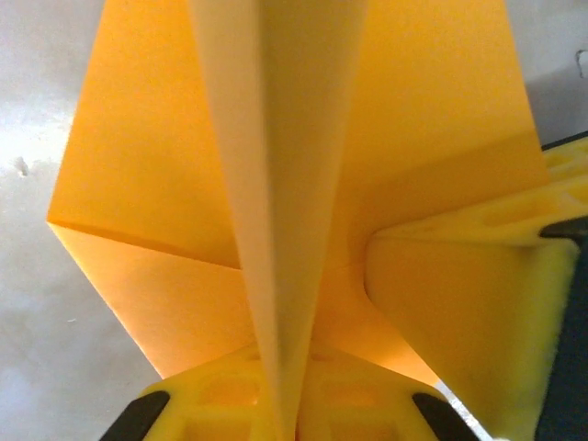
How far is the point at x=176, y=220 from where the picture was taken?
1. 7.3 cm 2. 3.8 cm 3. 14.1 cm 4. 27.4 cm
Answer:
1. 7.3 cm
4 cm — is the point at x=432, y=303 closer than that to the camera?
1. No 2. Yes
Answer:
1. No
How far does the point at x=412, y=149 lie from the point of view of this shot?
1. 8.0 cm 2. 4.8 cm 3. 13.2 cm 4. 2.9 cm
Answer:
1. 8.0 cm
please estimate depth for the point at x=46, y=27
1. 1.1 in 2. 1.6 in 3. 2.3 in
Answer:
3. 2.3 in
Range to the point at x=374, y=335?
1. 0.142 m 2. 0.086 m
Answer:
2. 0.086 m
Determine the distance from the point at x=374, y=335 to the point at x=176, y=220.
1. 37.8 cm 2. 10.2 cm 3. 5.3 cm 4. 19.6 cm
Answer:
3. 5.3 cm
